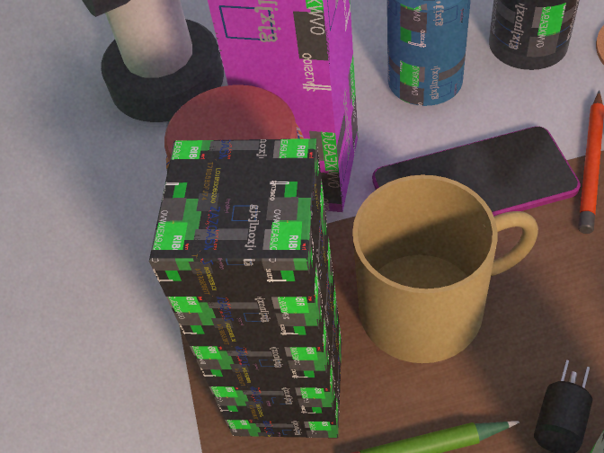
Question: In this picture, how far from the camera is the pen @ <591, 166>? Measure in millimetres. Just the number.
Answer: 586

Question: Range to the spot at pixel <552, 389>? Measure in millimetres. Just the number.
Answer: 466

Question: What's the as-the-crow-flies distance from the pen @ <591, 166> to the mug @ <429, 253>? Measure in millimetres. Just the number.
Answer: 146

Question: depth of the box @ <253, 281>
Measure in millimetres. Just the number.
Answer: 342

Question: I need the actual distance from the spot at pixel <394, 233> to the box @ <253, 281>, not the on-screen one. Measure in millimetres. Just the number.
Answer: 212

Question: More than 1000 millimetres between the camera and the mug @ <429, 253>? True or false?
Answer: False

